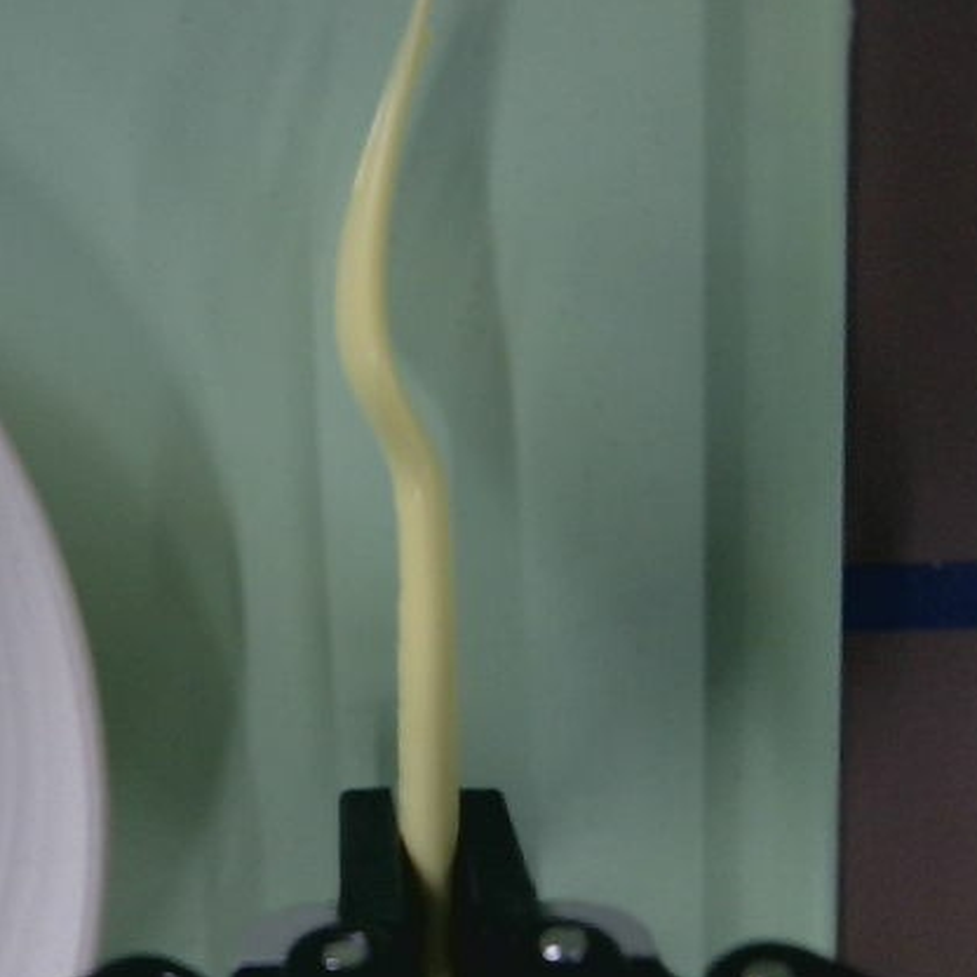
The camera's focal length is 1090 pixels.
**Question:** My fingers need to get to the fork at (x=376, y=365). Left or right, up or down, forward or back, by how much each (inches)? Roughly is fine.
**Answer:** 0 inches to the left, 3 inches up, 0 inches back.

